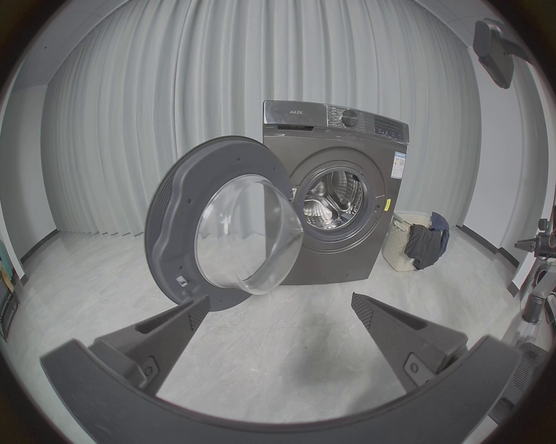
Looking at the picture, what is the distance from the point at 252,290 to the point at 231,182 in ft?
0.733

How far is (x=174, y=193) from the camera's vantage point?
8.52 inches

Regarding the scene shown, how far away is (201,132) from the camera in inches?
33.78

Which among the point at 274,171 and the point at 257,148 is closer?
the point at 257,148

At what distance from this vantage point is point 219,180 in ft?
0.878

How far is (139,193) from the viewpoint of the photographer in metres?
1.010

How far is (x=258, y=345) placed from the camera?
49.7 centimetres

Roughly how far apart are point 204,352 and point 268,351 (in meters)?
0.255

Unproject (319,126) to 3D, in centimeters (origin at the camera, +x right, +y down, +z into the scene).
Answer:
(13.9, -32.0, 44.3)

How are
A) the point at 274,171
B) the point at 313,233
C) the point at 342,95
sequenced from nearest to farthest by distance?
the point at 274,171, the point at 313,233, the point at 342,95

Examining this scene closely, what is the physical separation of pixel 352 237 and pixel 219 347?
0.743 m

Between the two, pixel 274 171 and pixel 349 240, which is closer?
pixel 274 171

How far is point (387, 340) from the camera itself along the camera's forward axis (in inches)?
2.17

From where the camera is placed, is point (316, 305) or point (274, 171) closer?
point (274, 171)

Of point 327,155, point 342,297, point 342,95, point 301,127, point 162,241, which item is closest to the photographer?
point 162,241

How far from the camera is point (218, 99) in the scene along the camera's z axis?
803mm

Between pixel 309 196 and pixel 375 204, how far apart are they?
1.235 ft

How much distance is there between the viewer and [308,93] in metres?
0.816

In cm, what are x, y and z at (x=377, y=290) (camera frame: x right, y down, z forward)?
(57.2, 39.5, 72.1)

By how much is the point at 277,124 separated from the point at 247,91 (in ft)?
2.257

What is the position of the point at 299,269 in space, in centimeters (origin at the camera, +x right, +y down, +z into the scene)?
(10.7, 23.8, 72.3)

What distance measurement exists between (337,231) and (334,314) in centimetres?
39.9

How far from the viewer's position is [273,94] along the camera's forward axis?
0.819 m
